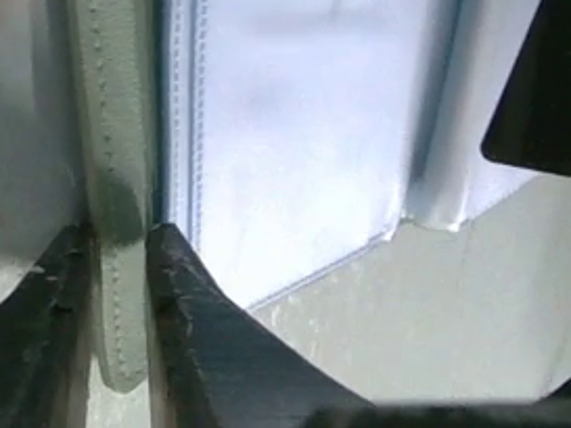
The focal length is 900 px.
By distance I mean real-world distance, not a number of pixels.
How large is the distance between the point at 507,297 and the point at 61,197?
178 millimetres

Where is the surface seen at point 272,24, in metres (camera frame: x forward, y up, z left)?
(0.154, 0.033, 0.003)

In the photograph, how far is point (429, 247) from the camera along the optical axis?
0.24 meters

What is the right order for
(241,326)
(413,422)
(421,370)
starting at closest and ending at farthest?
(413,422), (241,326), (421,370)

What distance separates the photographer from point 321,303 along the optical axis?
0.21m

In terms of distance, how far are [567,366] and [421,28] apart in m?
0.21

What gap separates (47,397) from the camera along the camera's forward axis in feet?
0.27

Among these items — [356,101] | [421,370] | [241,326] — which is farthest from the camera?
[421,370]

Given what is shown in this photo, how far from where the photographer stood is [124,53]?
134 millimetres

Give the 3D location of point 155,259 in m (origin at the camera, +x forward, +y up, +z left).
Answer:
(0.132, -0.007, 0.019)

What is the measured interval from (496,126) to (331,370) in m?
0.10

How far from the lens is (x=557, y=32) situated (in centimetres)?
15.2

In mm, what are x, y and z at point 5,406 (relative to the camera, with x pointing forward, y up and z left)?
(75, -16, 24)

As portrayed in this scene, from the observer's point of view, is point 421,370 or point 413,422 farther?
point 421,370

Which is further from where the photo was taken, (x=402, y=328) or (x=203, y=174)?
(x=402, y=328)

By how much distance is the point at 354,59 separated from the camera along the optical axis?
17.4cm

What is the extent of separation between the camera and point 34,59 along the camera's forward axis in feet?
0.41

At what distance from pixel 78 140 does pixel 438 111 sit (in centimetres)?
9.3

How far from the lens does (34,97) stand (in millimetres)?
128

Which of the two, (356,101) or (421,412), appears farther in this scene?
(356,101)

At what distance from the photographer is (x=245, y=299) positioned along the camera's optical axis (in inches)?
7.44

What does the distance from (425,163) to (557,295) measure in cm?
12.2

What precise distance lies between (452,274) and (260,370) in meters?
0.17
